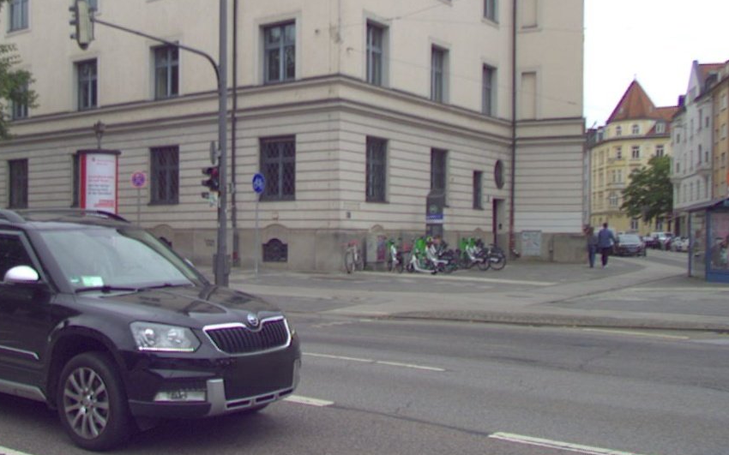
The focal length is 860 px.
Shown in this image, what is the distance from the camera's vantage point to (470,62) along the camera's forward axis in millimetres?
38352

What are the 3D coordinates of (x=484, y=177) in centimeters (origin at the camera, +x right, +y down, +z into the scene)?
(510, -214, 3951)

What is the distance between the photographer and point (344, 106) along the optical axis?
29.3 metres

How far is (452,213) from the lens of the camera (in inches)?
1443

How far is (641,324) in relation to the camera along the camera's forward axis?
1560cm

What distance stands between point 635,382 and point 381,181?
22997mm

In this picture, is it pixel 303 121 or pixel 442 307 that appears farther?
pixel 303 121

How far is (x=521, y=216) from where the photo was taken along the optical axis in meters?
41.8

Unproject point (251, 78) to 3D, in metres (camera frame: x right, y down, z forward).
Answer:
(-4.09, -5.28, 30.89)

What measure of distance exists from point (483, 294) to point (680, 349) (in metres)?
9.31

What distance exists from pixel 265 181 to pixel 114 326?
1923 centimetres

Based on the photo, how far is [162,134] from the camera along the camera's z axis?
3313 centimetres

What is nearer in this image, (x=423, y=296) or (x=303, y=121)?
(x=423, y=296)

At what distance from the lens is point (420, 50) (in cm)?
3436

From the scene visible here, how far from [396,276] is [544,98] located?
17938 mm

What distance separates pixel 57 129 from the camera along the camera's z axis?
1434 inches

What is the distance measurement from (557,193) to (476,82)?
6538 mm

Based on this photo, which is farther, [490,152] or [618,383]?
[490,152]

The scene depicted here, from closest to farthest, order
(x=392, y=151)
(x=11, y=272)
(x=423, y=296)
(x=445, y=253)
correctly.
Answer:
(x=11, y=272) → (x=423, y=296) → (x=445, y=253) → (x=392, y=151)

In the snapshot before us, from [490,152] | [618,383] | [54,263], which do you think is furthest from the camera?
[490,152]

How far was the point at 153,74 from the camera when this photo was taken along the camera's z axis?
33.8m

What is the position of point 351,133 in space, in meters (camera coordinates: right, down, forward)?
(-0.52, -3.15, 29.75)

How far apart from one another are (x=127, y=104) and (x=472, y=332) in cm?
2424
